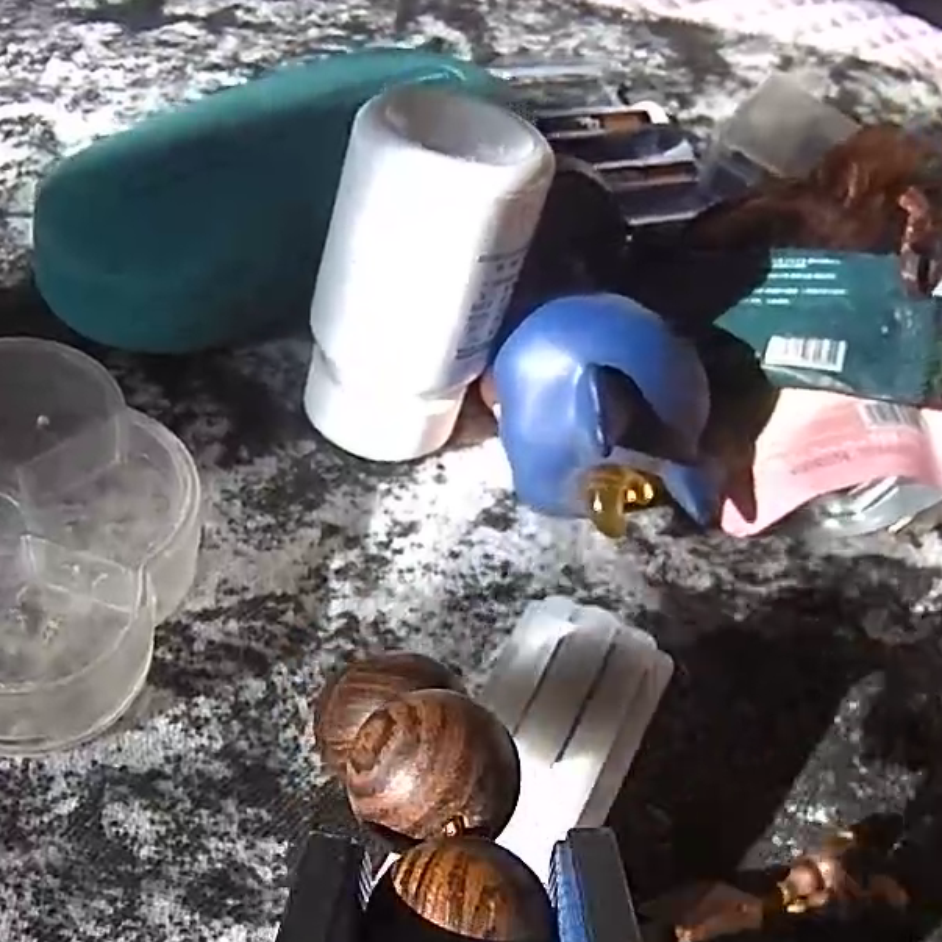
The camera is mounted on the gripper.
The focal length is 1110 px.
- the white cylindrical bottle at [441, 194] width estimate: 4.0 cm
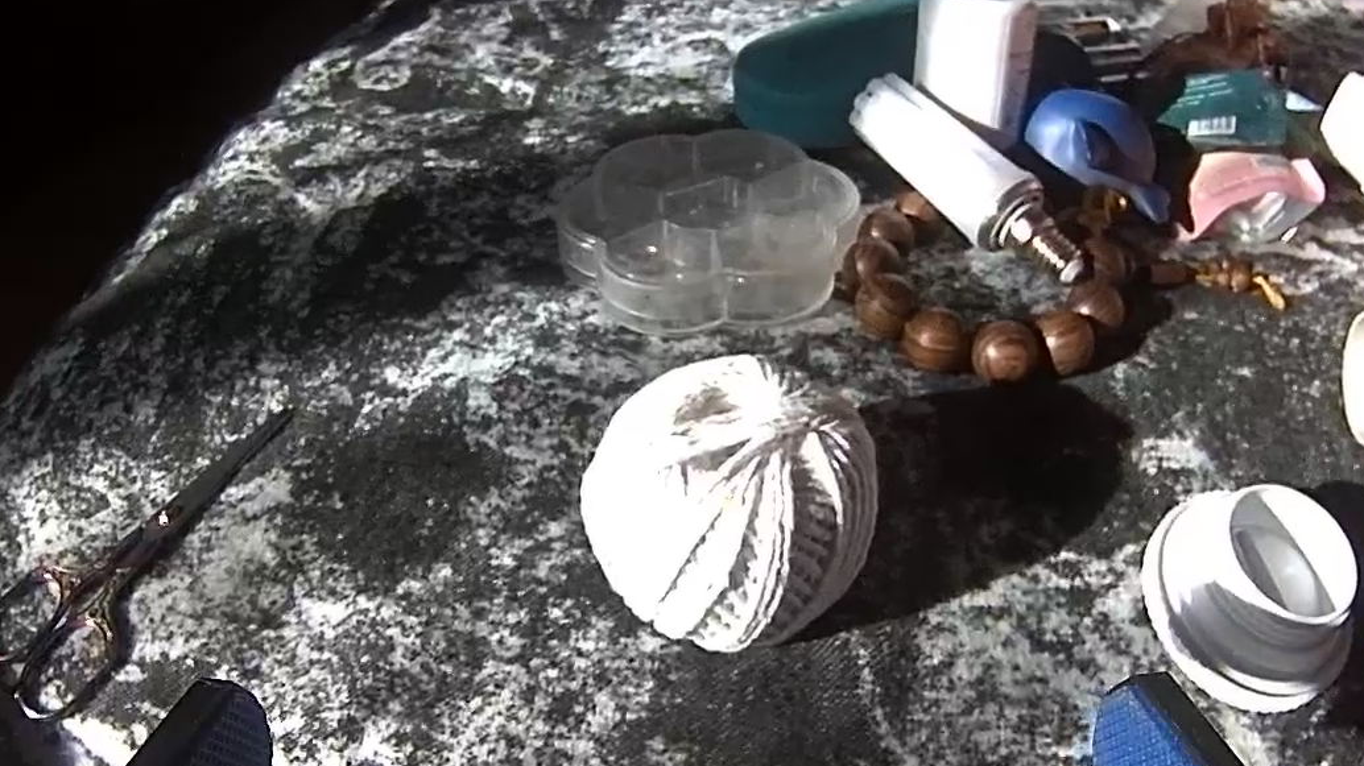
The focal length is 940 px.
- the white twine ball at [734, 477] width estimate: 6.4 cm
